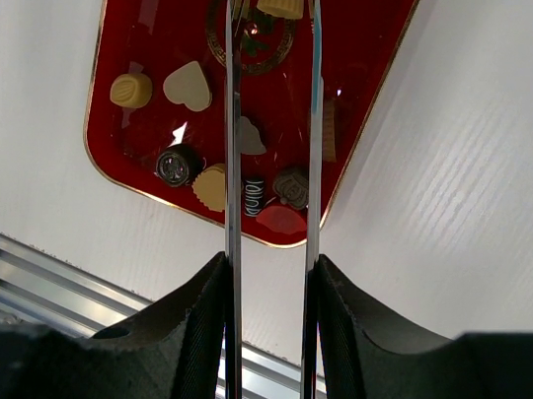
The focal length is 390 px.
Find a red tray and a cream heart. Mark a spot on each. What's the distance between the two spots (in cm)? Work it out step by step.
Red tray: pixel (160, 26), depth ≈ 23.6 cm
Cream heart: pixel (186, 87), depth ≈ 23.2 cm
Offset across the image ≈ 4.3 cm
Depth offset = 23.6 - 23.2 = 0.4 cm
Total distance = √(offset across the image² + depth offset²) = √(4.3² + 0.4²) = 4.3 cm
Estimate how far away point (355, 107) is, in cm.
22.3
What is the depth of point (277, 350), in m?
0.300
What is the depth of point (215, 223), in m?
0.253
